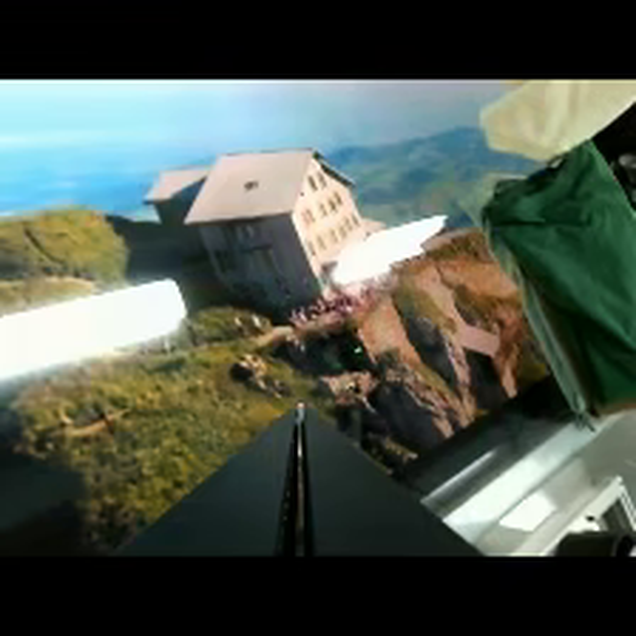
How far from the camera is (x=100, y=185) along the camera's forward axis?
23.57 inches

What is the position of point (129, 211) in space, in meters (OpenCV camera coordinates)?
(-0.149, -0.105, 0.608)

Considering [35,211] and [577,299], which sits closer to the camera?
[35,211]

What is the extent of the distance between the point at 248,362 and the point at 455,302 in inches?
12.63

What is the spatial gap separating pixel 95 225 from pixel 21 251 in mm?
68

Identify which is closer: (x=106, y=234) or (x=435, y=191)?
(x=106, y=234)

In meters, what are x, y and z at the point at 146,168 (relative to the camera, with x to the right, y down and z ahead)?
(-0.139, -0.148, 0.631)

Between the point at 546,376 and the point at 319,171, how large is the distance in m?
0.42

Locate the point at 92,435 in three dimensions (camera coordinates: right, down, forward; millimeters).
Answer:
(-159, 83, 530)

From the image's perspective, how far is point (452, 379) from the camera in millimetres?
800

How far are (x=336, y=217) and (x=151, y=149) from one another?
220mm

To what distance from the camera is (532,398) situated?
0.89 metres

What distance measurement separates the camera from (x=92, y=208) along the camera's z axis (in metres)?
0.59

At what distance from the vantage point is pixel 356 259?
0.76 metres

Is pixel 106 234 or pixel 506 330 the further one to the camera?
pixel 506 330

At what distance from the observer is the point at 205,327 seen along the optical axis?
619 millimetres

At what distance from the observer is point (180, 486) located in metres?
0.56

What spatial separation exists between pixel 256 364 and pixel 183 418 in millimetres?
95

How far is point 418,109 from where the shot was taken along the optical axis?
90.8 cm

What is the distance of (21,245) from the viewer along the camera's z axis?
0.55 m

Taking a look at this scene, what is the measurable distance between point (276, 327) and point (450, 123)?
1.500 feet
